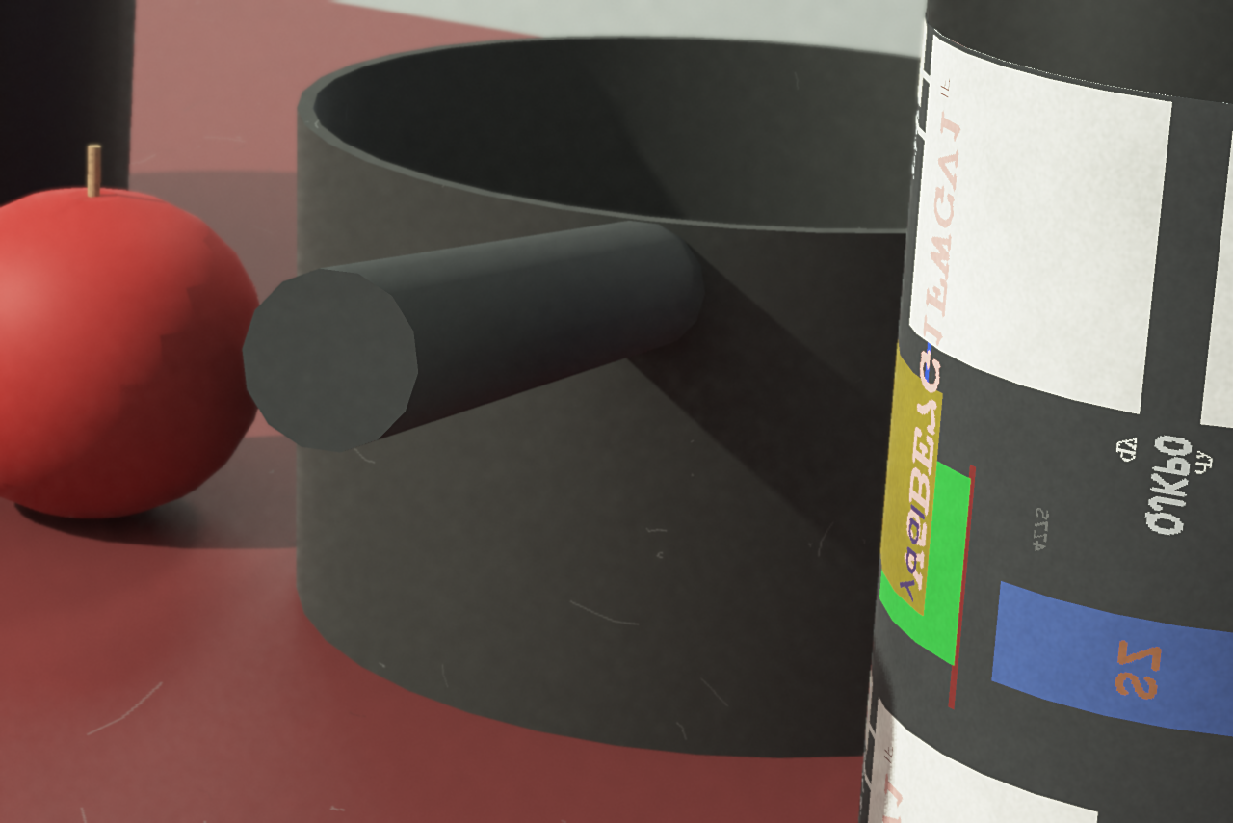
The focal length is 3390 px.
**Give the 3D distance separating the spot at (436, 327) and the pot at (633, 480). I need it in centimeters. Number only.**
17.0

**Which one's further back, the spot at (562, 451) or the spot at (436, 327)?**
spot at (562, 451)

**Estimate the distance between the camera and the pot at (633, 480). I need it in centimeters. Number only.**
57.6

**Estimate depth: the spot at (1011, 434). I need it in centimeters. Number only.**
40.1

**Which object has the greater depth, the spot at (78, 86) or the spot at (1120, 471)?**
spot at (78, 86)

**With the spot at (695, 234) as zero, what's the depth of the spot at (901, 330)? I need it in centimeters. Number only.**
-13.3

